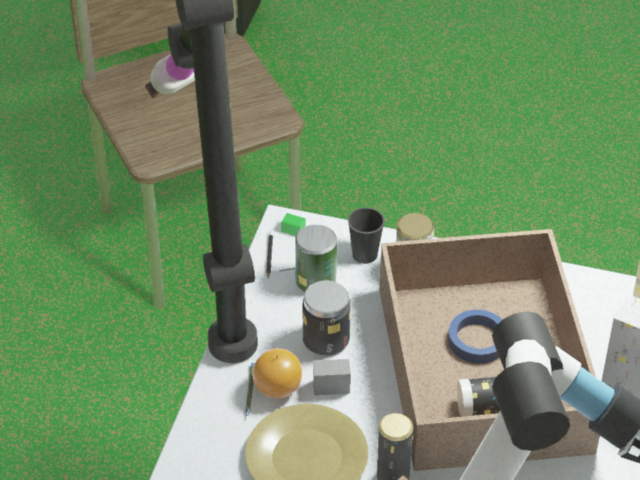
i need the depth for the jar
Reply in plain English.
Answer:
The image puts the jar at a depth of 2.74 m.
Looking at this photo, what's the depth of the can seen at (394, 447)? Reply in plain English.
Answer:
The image puts the can seen at (394, 447) at a depth of 2.53 m.
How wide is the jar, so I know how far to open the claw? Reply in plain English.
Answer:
The true width of the jar is 0.08 m.
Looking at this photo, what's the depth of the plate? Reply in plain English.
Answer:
Looking through the camera, the plate is about 2.66 m away.
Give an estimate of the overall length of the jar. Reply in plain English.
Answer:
Along its longest axis, the jar measures 0.13 m.
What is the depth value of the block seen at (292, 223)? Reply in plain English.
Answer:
From the viewpoint of this photo, the block seen at (292, 223) is 2.99 m away.
